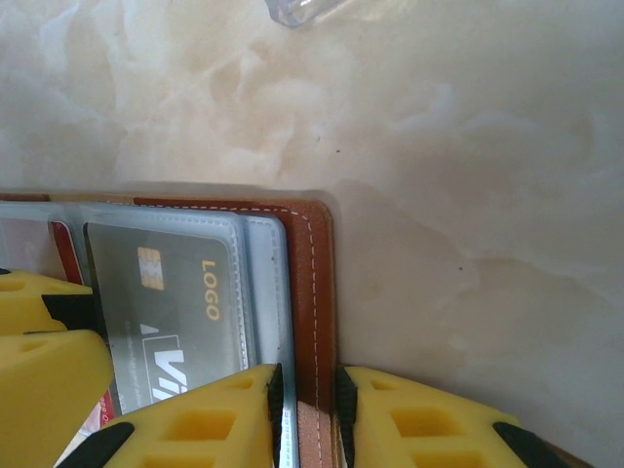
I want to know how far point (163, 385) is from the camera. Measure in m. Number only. 0.114
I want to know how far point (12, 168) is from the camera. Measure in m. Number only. 0.140
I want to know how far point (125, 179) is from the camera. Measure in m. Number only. 0.112
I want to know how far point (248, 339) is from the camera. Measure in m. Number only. 0.094
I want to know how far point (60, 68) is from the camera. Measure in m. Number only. 0.112
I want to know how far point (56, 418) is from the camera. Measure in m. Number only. 0.086
